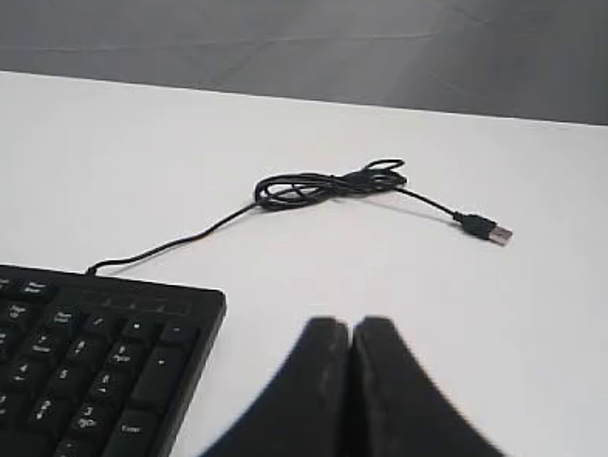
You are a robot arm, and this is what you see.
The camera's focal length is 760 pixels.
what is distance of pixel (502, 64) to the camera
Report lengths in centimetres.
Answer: 105.0 centimetres
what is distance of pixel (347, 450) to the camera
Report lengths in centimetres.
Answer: 10.2 centimetres
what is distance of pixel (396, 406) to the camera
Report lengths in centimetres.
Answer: 8.7 centimetres
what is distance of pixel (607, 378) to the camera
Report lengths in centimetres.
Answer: 39.0 centimetres
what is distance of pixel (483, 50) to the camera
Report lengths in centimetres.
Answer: 104.3 centimetres
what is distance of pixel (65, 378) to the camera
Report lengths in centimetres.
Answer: 35.1 centimetres
